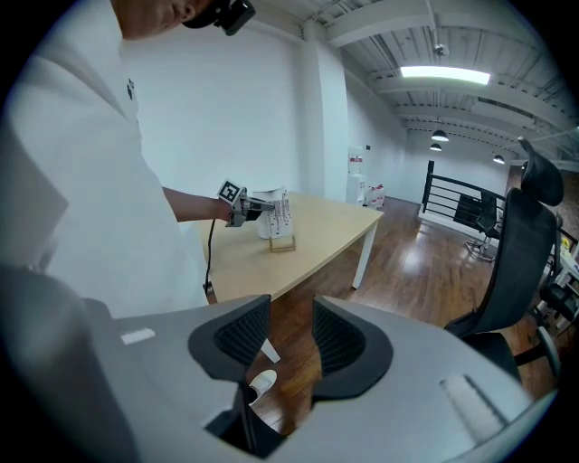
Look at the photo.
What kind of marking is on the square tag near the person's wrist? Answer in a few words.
A black and white square-block pattern
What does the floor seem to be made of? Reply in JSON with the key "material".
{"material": "wood"}
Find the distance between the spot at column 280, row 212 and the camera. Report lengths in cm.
Roughly 48.6 centimetres.
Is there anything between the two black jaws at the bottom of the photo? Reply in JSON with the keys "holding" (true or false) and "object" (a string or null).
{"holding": false, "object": null}
